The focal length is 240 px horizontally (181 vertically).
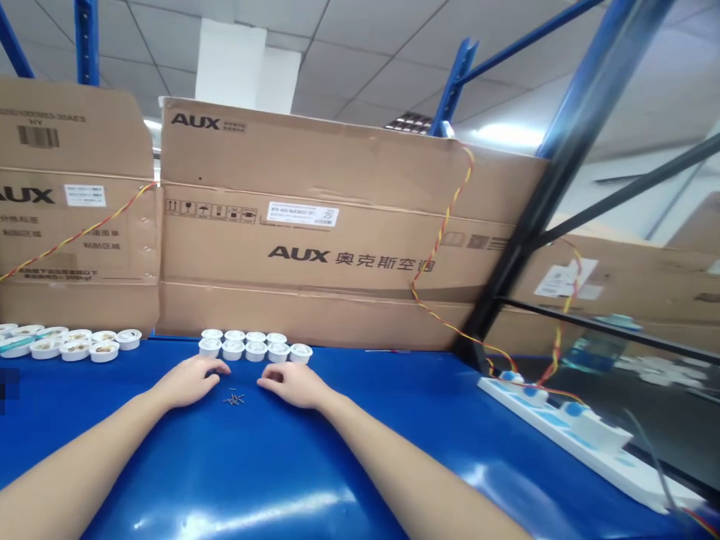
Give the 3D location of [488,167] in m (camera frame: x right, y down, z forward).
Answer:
(0.235, -0.276, 0.637)

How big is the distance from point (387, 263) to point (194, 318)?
0.476 meters

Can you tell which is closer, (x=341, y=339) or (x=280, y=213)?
(x=280, y=213)

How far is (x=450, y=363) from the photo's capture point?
74.5 cm

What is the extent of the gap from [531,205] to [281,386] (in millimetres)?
726

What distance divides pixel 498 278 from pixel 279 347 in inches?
22.46

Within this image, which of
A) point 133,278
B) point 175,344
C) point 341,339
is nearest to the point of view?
point 133,278

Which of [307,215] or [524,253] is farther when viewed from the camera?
[524,253]

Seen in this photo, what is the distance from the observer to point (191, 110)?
0.334 m

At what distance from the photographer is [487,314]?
0.790 m

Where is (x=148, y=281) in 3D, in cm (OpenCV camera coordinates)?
(-42.1, 3.3, 37.4)

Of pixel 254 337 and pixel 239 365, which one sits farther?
pixel 254 337

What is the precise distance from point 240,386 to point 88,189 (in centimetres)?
55.0

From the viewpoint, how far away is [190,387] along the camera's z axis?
0.288 m

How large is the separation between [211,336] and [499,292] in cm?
71.0

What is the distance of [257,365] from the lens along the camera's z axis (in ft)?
1.490

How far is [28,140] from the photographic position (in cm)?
21.2

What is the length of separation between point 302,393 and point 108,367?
0.386 m

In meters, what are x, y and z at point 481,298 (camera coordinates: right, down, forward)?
(0.276, 0.096, 0.780)

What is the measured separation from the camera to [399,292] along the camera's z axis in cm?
65.5

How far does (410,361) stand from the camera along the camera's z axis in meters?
0.703

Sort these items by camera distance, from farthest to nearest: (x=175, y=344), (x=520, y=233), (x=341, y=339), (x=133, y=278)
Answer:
1. (x=520, y=233)
2. (x=341, y=339)
3. (x=175, y=344)
4. (x=133, y=278)

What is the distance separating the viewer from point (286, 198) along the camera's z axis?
458 millimetres
